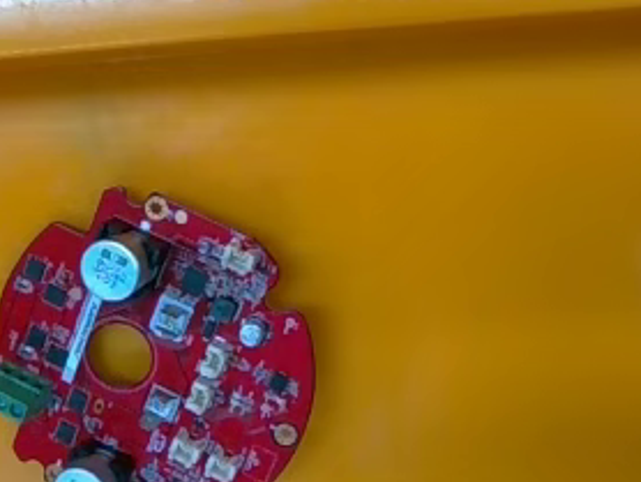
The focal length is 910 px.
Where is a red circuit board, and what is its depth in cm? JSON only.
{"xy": [259, 413], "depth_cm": 24.3}
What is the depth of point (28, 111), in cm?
23.8
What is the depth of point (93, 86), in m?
0.24
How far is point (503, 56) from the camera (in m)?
0.23
